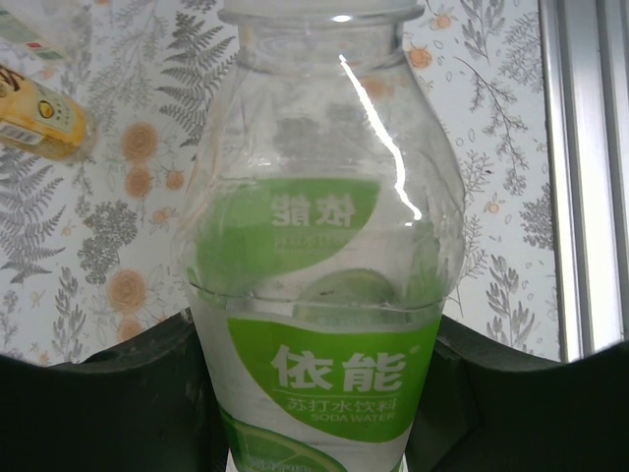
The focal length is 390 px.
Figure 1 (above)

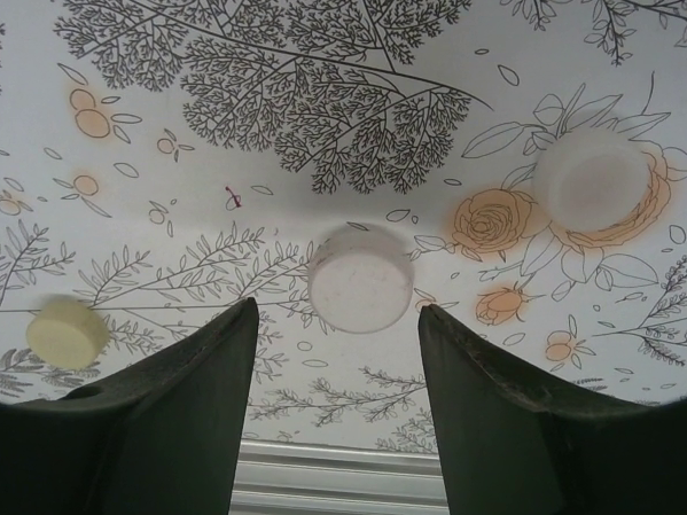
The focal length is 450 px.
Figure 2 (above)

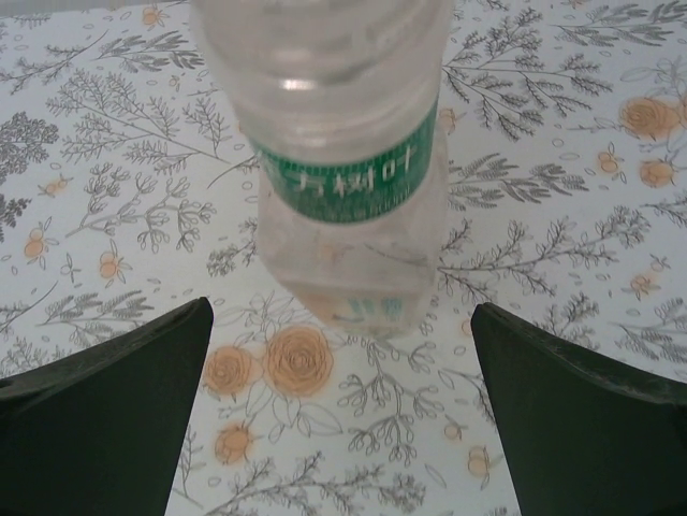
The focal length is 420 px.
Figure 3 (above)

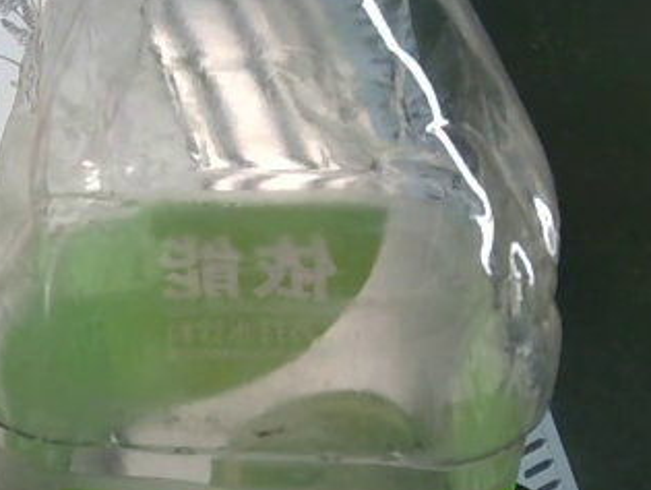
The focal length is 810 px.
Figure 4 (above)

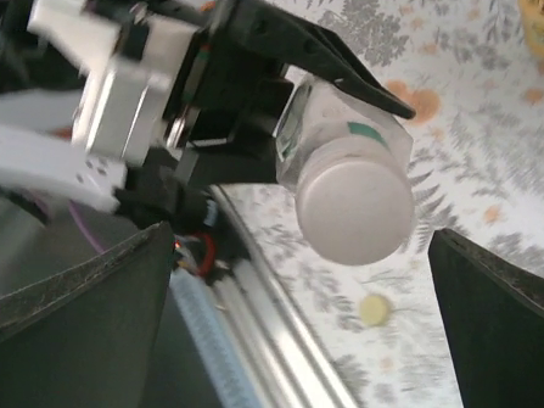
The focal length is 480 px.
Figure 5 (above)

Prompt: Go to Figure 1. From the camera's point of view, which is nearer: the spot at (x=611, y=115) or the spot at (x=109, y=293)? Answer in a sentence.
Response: Of the spot at (x=611, y=115) and the spot at (x=109, y=293), the camera is closer to the spot at (x=611, y=115).

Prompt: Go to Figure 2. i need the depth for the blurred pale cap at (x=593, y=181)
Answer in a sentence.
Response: From where the picture was taken, the blurred pale cap at (x=593, y=181) is about 140 mm away.

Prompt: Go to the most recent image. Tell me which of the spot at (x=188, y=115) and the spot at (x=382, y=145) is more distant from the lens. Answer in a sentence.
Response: Of the spot at (x=188, y=115) and the spot at (x=382, y=145), the one farther from the camera is the spot at (x=188, y=115).

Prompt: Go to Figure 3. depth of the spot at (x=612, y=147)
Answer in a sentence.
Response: Along the camera's viewing axis, the spot at (x=612, y=147) is 256 mm out.

